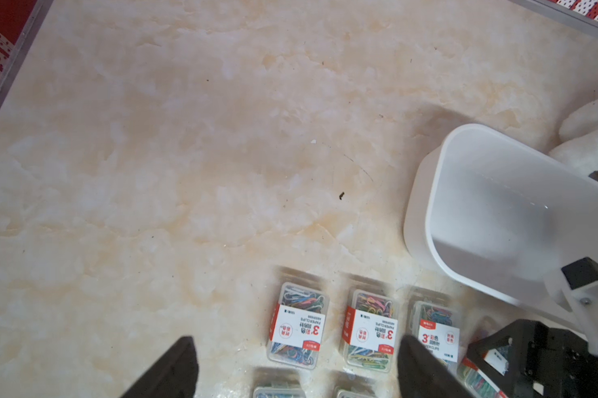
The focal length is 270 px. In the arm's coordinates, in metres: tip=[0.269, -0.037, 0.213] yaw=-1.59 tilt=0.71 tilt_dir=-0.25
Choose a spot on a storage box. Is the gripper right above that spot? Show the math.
Storage box: pixel (491, 216)
Where the gripper would land: (258, 289)
Error right in the picture ≈ 0.301 m
Error up in the picture ≈ 0.080 m
Picture right, in the arm's axes = (cos(yaw), sin(yaw)) = (cos(-1.59), sin(-1.59)) = (-0.019, -1.000)
Picture up, in the arm's axes = (-sin(yaw), cos(yaw)) = (1.000, -0.019)
Move = error right × picture right + error up × picture up = 0.301 × (-0.019, -1.000) + 0.080 × (1.000, -0.019) = (0.074, -0.303) m
Target = tip + move = (0.269, -0.037) + (0.074, -0.303) = (0.343, -0.340) m
Length of the move = √(0.074² + (-0.303)²) = 0.312 m
Lined up (within 0.02 m)? 0.312 ≥ 0.02, so no
